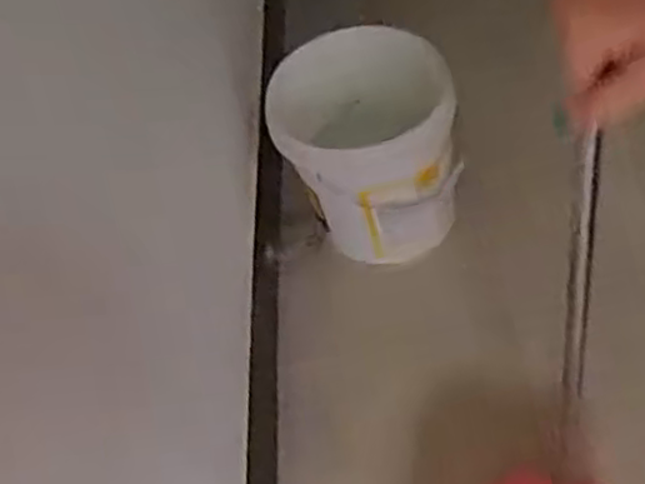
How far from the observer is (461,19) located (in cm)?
143.8

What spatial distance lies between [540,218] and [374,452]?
0.642 metres

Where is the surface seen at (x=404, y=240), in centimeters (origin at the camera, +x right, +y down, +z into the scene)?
(12.8, -0.2, 132.7)

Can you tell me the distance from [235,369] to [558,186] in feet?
2.835

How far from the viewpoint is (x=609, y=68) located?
0.376 meters

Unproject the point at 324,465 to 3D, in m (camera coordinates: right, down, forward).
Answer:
(0.006, 0.291, 1.142)

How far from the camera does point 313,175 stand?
1270 millimetres

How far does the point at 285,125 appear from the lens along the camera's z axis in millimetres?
1388

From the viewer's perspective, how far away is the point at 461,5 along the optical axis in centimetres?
141.9

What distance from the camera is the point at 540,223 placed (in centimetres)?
158.5

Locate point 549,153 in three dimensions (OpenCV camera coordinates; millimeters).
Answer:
(409, -162, 1515)

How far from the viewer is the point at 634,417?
100.0cm

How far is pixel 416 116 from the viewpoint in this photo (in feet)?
4.942

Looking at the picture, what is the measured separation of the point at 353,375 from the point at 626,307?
1.258 ft

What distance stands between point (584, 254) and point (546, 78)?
0.960 meters

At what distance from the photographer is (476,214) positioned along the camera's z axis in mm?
1570
